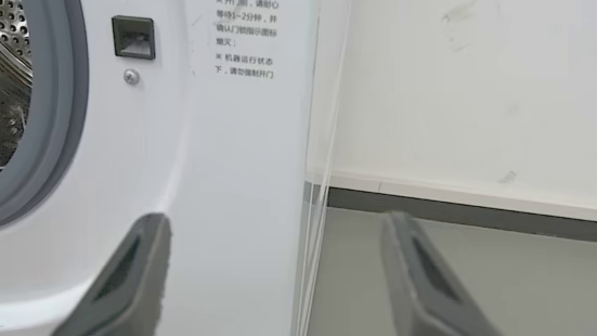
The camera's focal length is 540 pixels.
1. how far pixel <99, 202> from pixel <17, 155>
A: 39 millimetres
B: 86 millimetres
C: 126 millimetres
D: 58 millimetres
D: 58 millimetres
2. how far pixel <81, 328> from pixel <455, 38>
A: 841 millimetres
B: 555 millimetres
A: 841 millimetres
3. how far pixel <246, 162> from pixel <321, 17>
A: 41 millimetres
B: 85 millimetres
B: 85 millimetres
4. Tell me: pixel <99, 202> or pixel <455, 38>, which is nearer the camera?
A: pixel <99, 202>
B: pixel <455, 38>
A: pixel <99, 202>
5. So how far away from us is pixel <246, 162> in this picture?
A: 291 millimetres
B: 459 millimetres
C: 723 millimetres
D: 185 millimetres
A: 291 millimetres
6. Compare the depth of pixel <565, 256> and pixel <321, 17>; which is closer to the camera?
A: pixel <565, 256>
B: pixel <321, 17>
B: pixel <321, 17>
